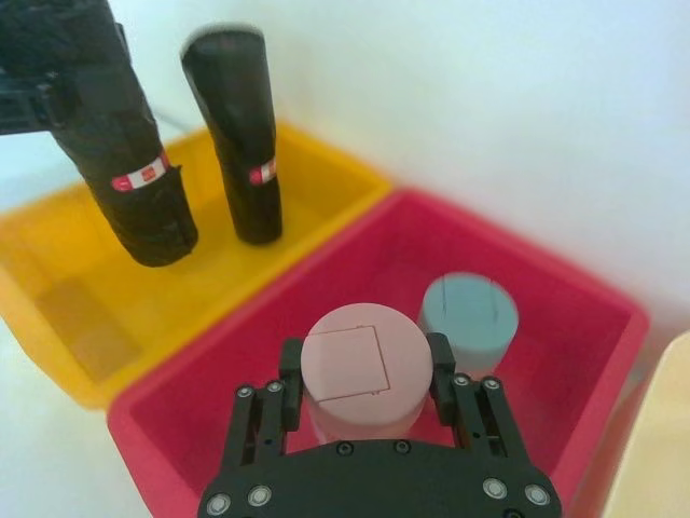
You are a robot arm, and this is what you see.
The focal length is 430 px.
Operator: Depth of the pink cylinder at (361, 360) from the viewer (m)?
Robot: Its depth is about 0.146 m.
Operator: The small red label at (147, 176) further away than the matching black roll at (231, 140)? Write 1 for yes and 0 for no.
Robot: 0
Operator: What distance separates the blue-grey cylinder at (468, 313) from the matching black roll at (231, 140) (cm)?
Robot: Straight line: 18.8 cm.
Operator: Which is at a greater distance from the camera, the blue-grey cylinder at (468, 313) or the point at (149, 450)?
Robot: That would be the blue-grey cylinder at (468, 313).
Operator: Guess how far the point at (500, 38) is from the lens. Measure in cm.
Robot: It's about 23.5 cm away.
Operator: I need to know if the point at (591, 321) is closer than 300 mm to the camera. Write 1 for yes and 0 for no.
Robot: 1
